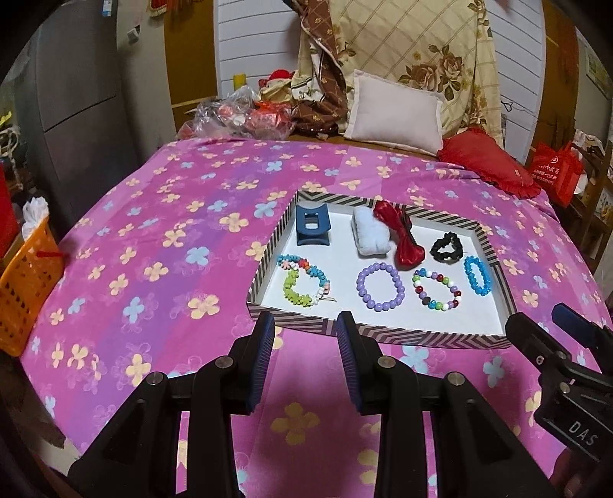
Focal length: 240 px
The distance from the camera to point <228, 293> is 27.8cm.
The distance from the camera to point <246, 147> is 66.1cm.
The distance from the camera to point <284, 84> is 81.7cm.
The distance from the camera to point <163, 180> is 51.2cm.
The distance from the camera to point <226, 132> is 75.8cm.
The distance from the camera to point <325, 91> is 78.0cm.
